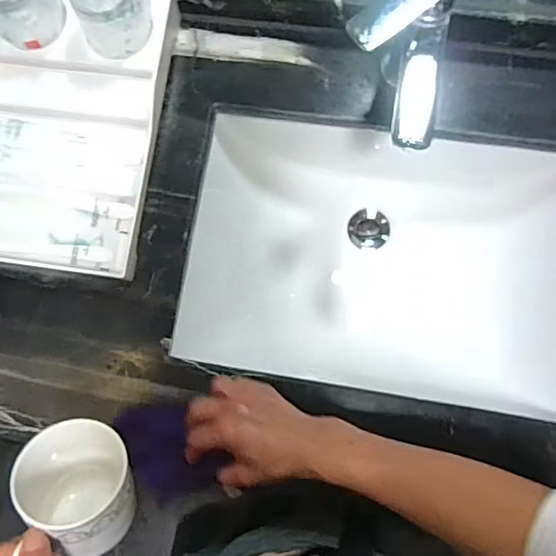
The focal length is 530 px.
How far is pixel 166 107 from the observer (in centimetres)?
60.0

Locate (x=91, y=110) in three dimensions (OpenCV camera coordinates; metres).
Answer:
(-0.209, -0.188, 0.576)

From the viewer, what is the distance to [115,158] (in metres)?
0.567

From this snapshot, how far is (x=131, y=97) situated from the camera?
56.6cm

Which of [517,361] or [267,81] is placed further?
[517,361]

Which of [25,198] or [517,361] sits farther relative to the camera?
[517,361]

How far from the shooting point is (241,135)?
662 mm

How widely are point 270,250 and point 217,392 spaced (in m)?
0.244

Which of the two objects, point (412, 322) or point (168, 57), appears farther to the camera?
point (412, 322)

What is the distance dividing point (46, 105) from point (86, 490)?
0.414 m

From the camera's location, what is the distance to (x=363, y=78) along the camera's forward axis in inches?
23.85

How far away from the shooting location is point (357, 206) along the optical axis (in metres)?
0.730

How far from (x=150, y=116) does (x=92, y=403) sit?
0.318m

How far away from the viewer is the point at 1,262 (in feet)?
1.875

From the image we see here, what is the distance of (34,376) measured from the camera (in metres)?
0.572

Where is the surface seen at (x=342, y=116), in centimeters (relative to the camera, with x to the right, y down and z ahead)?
(7.5, -18.8, 61.3)

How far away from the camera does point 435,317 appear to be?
72.3 centimetres

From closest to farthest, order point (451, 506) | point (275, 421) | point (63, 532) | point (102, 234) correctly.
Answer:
point (63, 532), point (451, 506), point (275, 421), point (102, 234)

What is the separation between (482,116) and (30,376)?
0.591 meters

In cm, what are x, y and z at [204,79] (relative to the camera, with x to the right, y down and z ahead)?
(-8.6, -23.2, 60.7)

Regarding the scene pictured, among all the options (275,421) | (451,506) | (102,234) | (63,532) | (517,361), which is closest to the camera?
(63,532)

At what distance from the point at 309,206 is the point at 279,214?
1.76 inches

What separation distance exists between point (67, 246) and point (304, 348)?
1.065 feet
